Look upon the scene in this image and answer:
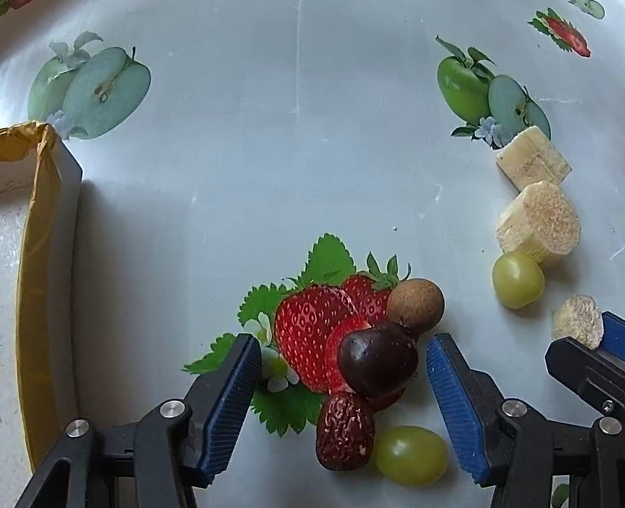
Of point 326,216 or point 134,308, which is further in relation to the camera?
point 326,216

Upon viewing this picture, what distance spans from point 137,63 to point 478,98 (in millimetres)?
201

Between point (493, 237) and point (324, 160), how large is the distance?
0.092 meters

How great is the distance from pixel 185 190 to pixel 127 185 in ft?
0.099

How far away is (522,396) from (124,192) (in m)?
0.204

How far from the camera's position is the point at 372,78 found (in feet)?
0.559

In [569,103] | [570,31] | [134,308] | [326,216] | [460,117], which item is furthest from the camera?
[570,31]

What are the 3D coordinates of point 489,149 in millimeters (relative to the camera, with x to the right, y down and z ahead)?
(100, -60, 173)

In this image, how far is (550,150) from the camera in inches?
5.67

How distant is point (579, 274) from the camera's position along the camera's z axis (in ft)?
0.499

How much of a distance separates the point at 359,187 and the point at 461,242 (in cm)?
5.5

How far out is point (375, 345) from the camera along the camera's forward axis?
0.366 feet

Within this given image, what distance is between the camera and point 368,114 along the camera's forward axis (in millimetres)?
165

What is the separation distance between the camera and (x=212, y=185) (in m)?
0.147

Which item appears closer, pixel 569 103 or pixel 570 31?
pixel 569 103

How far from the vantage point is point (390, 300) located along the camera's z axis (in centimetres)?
12.7

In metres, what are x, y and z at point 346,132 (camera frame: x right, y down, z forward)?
(0.016, -0.059, 0.161)

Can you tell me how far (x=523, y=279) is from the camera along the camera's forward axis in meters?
0.130

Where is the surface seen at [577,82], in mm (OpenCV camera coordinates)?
(226, -151, 208)

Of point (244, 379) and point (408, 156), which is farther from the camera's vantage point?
point (408, 156)

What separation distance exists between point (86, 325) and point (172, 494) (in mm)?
99

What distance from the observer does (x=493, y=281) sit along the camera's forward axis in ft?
0.462

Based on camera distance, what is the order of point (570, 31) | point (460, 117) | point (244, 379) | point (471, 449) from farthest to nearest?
point (570, 31) > point (460, 117) > point (244, 379) > point (471, 449)
